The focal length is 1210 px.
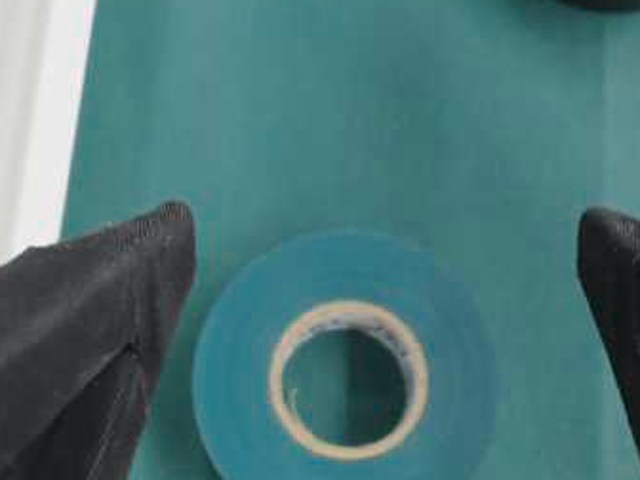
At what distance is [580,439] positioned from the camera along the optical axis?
0.30m

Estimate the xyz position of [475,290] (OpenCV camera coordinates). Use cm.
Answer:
(4.0, 1.3, 31.0)

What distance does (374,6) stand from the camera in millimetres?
330

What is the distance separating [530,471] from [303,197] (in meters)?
0.09

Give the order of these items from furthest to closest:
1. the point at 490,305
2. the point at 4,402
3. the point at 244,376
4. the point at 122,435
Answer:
the point at 490,305
the point at 244,376
the point at 122,435
the point at 4,402

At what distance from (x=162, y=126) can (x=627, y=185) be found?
0.407ft

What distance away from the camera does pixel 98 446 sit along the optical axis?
137 millimetres

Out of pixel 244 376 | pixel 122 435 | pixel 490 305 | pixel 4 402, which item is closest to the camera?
pixel 4 402

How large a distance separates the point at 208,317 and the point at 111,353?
0.15 meters

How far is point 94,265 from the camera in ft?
0.43

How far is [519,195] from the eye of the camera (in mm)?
319

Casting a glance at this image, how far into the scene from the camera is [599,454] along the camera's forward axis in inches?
11.86

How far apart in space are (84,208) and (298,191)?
0.178 feet

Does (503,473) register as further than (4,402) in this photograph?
Yes

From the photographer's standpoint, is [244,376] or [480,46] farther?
[480,46]

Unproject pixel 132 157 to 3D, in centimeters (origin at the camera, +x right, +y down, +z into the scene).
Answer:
(-4.8, -2.1, 31.2)

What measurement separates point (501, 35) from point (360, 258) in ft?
0.27

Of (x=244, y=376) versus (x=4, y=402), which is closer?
(x=4, y=402)

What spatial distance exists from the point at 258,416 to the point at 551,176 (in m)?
0.10

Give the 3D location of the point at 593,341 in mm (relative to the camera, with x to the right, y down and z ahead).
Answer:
(70, 26, 309)

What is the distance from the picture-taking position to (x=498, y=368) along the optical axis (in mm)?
289

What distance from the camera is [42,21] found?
286 millimetres

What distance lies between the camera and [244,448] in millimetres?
278
